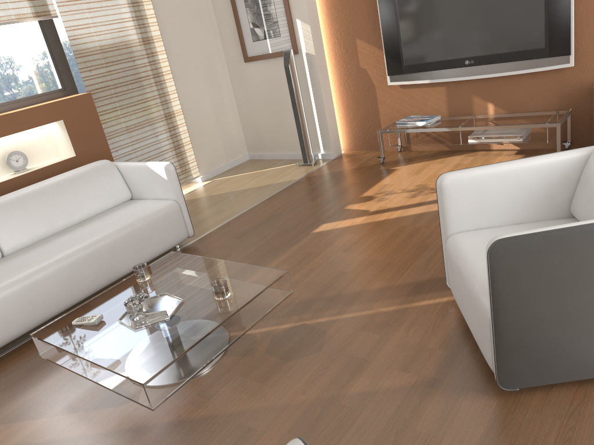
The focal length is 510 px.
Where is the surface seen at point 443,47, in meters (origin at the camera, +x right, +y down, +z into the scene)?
(1.27, -1.52, 4.47)

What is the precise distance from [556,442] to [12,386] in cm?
248

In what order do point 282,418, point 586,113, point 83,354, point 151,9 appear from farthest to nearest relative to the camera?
point 151,9
point 586,113
point 83,354
point 282,418

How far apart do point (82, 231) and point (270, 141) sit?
280cm

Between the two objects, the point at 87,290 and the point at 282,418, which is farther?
the point at 87,290

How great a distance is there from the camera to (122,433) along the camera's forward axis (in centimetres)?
213

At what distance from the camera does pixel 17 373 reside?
273cm

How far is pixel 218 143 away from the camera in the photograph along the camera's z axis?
5803 mm

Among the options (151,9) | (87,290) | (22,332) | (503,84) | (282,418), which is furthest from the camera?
(151,9)

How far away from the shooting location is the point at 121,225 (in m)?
3.49

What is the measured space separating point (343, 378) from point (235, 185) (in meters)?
3.34

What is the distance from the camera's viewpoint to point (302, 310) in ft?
9.01

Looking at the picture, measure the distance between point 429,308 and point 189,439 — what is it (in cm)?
126

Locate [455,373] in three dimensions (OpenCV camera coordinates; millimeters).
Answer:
(637, 607, 2066)

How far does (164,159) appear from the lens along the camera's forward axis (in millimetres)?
5213

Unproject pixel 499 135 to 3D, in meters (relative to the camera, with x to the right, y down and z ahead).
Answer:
(1.66, -0.71, 4.20)

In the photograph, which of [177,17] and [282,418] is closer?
[282,418]

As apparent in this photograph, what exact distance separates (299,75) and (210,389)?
12.4 feet

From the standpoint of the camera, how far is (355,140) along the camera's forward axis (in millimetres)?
5508

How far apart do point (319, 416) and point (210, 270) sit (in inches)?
40.7

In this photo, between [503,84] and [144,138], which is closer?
[503,84]

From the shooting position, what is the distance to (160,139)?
16.9 feet

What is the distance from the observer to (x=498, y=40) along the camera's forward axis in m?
4.19
